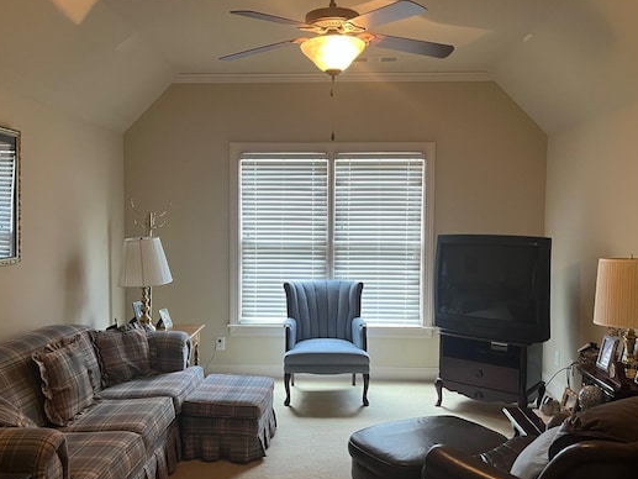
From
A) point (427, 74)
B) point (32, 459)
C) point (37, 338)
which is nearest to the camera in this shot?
point (32, 459)

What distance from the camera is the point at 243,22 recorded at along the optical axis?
3.87m

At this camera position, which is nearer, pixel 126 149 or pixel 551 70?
pixel 551 70

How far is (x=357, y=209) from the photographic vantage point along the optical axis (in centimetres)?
541

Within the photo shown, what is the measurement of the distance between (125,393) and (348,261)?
8.44 feet

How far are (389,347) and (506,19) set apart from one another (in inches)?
118

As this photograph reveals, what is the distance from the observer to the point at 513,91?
507 centimetres

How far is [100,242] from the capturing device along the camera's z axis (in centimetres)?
487

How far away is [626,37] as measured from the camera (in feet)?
10.5

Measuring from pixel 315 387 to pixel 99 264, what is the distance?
2161 mm

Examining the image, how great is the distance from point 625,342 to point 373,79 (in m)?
3.09

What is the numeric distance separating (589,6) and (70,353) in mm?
3509

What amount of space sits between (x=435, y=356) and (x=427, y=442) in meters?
2.49

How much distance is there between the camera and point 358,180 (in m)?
5.39

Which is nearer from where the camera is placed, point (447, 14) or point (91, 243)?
point (447, 14)

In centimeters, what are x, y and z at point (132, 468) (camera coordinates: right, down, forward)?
(-90, 111, 273)

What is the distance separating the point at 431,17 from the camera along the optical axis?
150 inches

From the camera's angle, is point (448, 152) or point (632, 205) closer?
point (632, 205)

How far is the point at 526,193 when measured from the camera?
17.3 feet

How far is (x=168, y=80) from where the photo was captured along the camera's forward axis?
5.23 m

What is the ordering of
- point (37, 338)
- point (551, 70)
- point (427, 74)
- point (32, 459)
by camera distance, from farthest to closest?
point (427, 74) > point (551, 70) > point (37, 338) > point (32, 459)

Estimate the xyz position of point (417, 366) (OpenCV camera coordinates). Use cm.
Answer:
(93, 120, 541)

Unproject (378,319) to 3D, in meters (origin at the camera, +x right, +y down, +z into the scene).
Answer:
(0.56, 0.76, 5.46)
